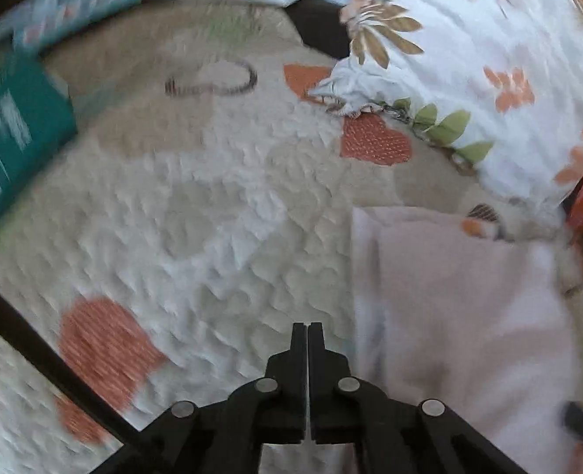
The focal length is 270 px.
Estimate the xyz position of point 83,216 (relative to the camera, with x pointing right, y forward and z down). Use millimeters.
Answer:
(-158, 158, -19)

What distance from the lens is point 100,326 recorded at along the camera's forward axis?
12.9 centimetres

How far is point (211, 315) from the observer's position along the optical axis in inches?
5.82

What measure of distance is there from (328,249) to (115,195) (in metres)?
0.169

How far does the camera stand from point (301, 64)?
12.84 inches

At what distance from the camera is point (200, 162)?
8.09 inches

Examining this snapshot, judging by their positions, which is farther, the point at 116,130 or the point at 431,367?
the point at 116,130

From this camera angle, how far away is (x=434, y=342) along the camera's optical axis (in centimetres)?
15.2

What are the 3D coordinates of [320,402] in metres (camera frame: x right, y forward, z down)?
(0.008, 0.071, 0.051)

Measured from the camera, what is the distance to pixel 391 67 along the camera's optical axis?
0.265 meters

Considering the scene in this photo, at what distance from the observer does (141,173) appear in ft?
0.618

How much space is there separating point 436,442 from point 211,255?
6.11 inches

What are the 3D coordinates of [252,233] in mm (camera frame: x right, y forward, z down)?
(-26, 180, -3)

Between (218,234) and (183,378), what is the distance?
9.4cm

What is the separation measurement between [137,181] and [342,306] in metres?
0.182

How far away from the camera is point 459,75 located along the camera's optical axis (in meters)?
0.228

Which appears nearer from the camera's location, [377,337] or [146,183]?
[377,337]

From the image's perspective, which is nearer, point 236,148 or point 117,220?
point 117,220

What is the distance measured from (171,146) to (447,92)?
30.4cm

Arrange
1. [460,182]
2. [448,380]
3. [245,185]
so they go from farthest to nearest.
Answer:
[460,182] → [245,185] → [448,380]

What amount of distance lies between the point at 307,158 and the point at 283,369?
0.608ft

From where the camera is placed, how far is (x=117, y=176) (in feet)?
0.594

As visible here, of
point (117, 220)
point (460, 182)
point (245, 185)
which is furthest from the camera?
point (460, 182)
